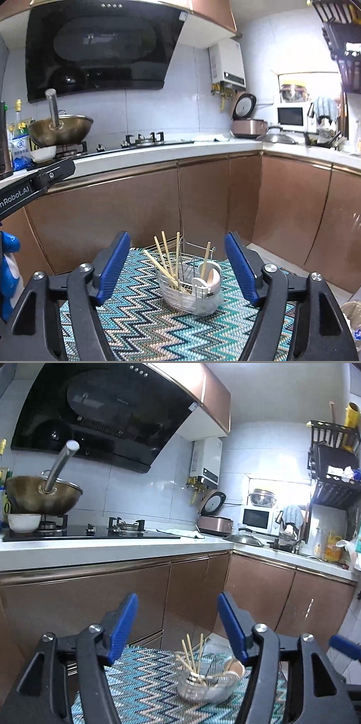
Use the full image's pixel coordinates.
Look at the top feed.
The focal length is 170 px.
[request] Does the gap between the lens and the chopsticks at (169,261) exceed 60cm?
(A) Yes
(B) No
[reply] (B)
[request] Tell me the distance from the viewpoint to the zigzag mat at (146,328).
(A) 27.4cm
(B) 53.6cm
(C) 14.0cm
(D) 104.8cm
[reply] (A)
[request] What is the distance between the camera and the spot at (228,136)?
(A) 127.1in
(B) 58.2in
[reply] (B)
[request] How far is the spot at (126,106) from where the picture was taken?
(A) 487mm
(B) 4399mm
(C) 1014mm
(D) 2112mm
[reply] (C)
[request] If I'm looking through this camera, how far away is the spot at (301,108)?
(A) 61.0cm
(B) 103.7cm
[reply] (B)
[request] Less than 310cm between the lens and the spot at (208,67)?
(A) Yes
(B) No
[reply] (A)
